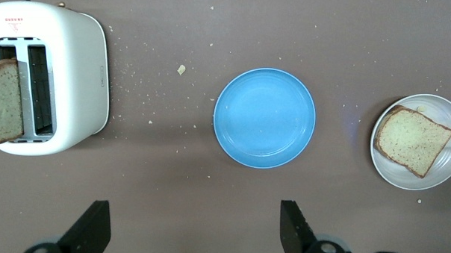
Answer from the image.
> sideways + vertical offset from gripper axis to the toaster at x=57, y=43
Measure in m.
left 0.21 m and up 0.12 m
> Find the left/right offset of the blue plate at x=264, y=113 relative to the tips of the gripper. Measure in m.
right 0.11 m
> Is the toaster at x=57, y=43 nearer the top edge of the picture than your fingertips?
yes
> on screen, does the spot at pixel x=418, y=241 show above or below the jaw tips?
below
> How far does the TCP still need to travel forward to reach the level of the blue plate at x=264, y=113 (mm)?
415 mm
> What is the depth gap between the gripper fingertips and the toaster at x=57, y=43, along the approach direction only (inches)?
10 in
